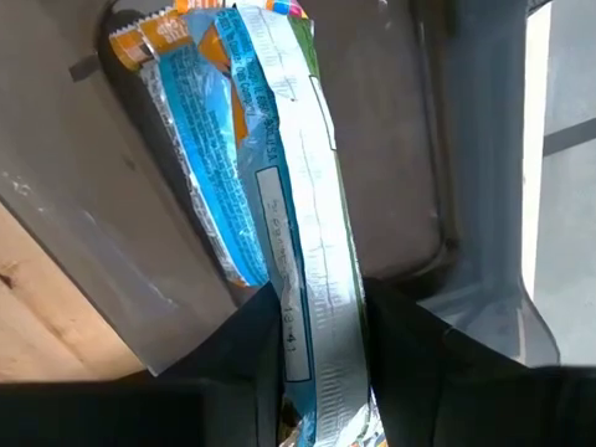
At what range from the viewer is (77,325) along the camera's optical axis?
0.684 ft

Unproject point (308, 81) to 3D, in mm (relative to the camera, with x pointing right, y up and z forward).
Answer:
(2, 29, 83)

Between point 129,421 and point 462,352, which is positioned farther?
point 462,352

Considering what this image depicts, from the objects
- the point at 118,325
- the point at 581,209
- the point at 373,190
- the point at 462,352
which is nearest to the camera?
the point at 462,352

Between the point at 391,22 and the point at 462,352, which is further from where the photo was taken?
the point at 391,22

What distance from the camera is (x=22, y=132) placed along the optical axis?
0.152 meters

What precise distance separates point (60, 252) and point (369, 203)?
14.9 centimetres

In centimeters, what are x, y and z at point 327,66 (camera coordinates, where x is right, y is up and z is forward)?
(1.1, 6.1, 15.7)

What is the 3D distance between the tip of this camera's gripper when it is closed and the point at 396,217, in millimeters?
106

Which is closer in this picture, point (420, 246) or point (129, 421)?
point (129, 421)

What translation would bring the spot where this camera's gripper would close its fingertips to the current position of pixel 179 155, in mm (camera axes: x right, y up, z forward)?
(-49, 43, 32)

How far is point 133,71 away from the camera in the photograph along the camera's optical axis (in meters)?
0.147

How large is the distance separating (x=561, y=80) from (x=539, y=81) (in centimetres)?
114.4

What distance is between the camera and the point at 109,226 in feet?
0.592

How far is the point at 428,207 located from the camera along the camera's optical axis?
0.203 m

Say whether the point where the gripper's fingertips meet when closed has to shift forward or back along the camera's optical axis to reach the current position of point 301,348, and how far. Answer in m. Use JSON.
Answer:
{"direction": "back", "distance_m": 0.026}

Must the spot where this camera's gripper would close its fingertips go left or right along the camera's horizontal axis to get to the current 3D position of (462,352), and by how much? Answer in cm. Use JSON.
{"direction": "right", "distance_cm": 2.0}

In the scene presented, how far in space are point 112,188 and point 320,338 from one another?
0.128 m

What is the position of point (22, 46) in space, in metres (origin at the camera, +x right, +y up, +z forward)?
(-0.097, 0.062, 0.136)

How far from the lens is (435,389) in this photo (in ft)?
0.204

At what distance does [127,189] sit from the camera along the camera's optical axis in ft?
0.566

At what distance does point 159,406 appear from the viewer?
3.3 cm

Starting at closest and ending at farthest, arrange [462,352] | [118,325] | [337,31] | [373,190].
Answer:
[462,352]
[337,31]
[373,190]
[118,325]

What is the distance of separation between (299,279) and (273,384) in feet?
0.069

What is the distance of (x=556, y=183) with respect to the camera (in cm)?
127.4

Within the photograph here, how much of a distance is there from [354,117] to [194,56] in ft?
0.239

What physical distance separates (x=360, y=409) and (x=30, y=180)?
15.7cm
